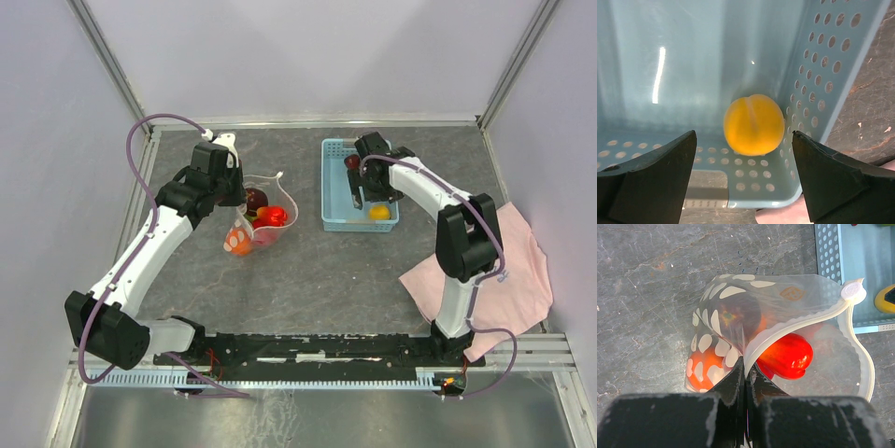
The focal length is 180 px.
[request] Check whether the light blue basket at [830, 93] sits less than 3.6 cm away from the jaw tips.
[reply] Nope
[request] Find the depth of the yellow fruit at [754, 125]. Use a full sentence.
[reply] The camera's distance to the yellow fruit at [754, 125] comes out to 15.9 cm.
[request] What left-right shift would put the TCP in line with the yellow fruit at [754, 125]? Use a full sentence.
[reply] Compared with the fingertips, the yellow fruit at [754, 125] sits off to the side by 0.9 cm to the right.
